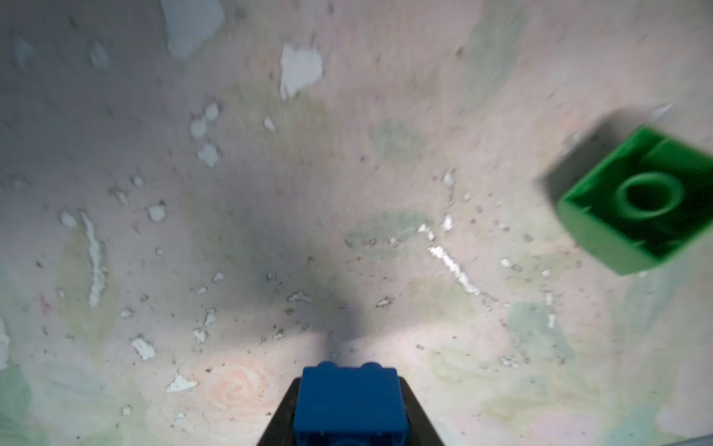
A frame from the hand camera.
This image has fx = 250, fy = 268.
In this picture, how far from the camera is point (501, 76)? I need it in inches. 3.2
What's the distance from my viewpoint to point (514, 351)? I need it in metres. 0.122
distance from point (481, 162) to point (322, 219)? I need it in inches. 2.4
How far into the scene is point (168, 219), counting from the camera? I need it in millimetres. 93
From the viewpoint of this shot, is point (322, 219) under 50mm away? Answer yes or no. No.
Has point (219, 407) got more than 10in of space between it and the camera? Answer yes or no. No.
